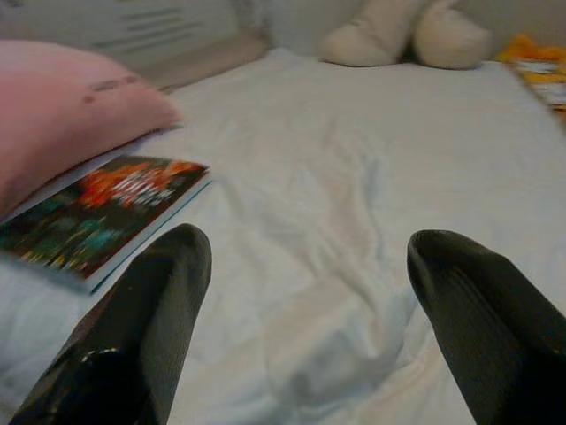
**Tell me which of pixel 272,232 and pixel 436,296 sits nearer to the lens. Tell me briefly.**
Should be pixel 436,296.

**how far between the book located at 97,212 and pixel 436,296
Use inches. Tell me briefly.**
Somewhere around 14.5 in.

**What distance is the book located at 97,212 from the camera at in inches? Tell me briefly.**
Depth: 14.7 in.

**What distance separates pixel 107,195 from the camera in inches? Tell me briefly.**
Estimated at 15.8 in.

